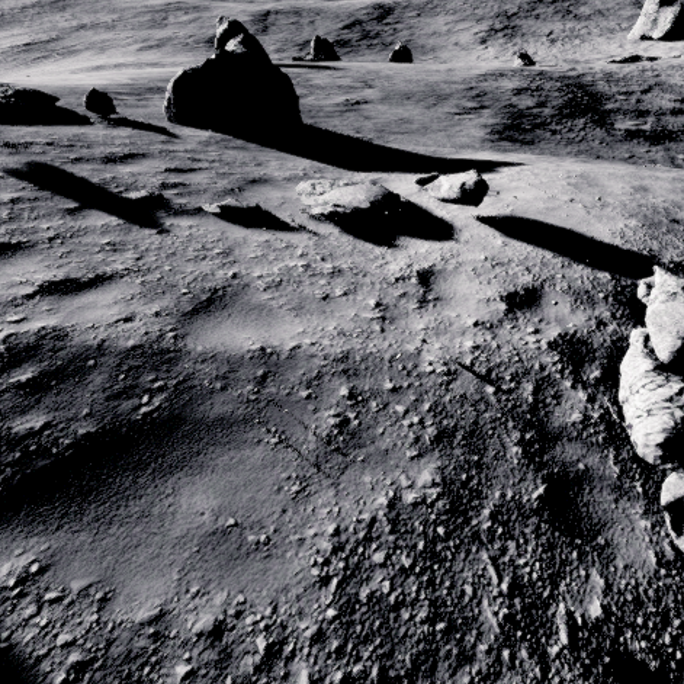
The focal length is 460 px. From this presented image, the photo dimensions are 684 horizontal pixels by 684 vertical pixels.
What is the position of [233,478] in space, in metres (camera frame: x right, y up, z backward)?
(-0.63, -0.80, -2.82)

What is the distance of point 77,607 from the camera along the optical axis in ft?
7.43

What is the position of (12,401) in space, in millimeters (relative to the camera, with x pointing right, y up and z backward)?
(-2026, -361, -3043)

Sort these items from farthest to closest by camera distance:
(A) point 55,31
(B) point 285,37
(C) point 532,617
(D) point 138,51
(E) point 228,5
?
(E) point 228,5
(A) point 55,31
(B) point 285,37
(D) point 138,51
(C) point 532,617

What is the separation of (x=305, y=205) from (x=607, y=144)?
13.2 metres

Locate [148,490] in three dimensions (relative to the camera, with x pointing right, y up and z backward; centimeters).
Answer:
(-107, -82, -273)

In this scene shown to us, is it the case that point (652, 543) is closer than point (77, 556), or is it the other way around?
point (77, 556)

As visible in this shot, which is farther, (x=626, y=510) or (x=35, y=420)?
(x=35, y=420)

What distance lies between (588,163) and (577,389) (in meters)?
10.3

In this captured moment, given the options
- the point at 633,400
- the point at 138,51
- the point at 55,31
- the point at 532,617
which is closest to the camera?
the point at 532,617

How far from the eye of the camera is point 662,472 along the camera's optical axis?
9.77 ft

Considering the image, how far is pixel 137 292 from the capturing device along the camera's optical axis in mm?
4136

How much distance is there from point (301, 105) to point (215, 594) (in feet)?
53.6

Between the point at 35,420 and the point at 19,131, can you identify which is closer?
the point at 35,420

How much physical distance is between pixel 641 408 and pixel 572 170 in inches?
316

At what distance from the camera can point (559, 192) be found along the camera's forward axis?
771 cm

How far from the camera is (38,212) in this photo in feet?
17.7

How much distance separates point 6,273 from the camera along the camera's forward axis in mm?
4156

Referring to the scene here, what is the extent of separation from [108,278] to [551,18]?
280 feet

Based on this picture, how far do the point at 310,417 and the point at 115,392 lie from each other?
4.20ft

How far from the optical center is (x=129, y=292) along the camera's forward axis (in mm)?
4124

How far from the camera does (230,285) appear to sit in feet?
14.6

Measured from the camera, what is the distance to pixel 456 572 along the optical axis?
2.51m
